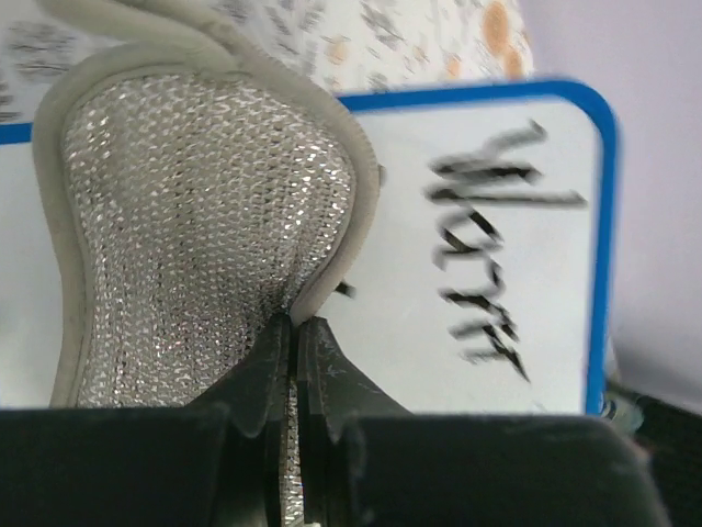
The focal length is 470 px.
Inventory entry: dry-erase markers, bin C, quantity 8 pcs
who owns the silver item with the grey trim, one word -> Can't tell from the photo.
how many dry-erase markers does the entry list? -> 8 pcs
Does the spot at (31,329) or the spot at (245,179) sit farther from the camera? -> spot at (31,329)
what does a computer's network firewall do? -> It filters network traffic, allowing or blocking connections based on set rules.
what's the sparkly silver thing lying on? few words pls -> A blue-edged whiteboard
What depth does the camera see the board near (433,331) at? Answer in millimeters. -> 157
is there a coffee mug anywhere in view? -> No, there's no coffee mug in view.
